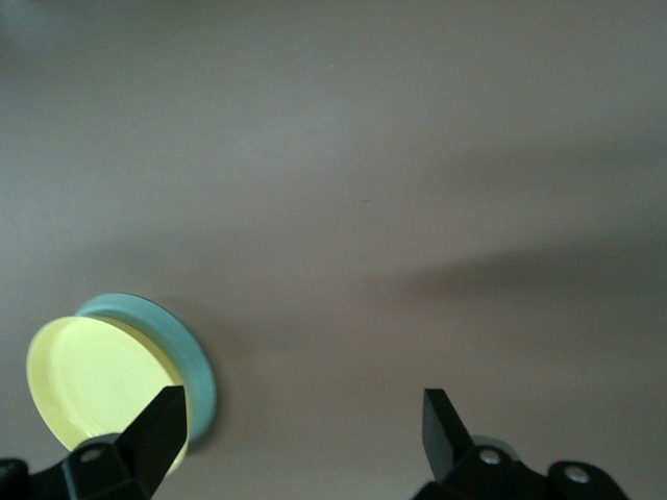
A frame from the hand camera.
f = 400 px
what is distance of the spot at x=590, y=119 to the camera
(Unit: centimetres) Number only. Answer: 25.4
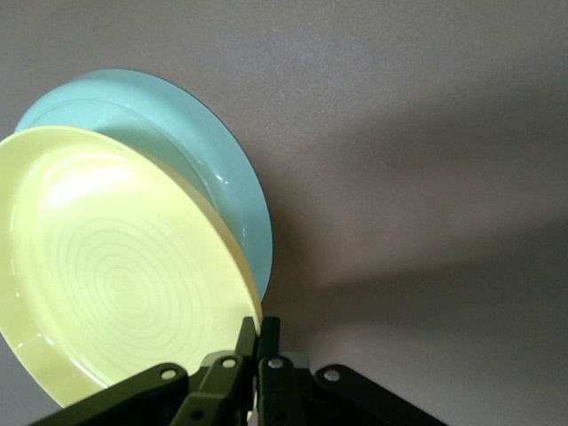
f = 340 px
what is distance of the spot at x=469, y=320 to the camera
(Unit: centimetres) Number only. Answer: 16.4
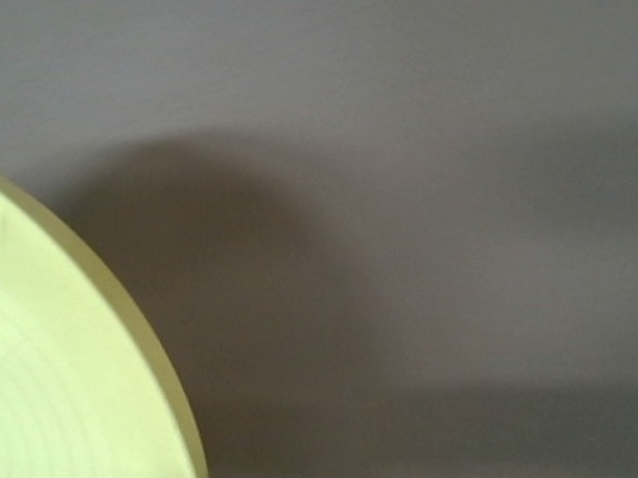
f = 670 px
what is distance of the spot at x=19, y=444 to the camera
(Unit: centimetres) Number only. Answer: 17.7
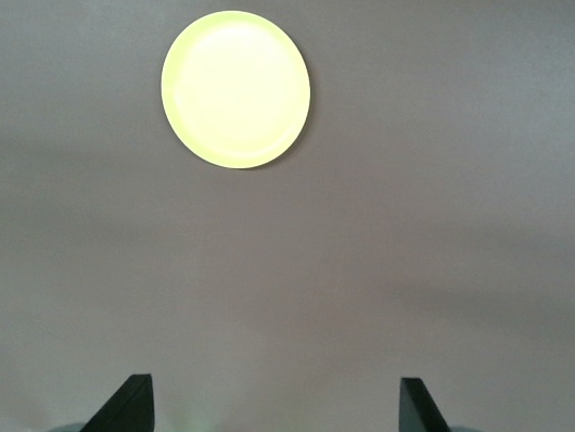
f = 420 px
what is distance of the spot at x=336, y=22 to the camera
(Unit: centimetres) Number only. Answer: 51.0
